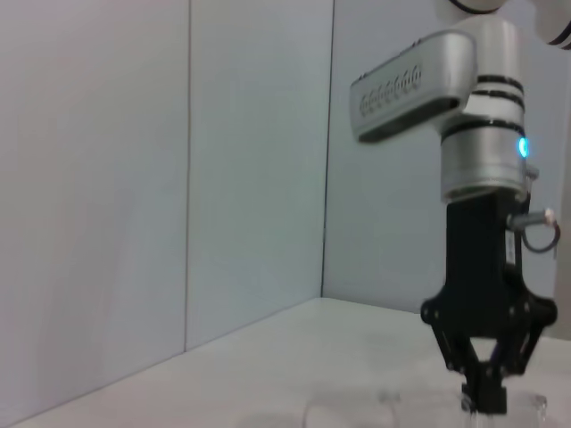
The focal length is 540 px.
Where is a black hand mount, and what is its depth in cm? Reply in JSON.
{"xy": [484, 300], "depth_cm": 38.6}
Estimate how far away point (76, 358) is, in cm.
54.2
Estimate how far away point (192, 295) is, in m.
0.693
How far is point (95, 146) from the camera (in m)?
0.544
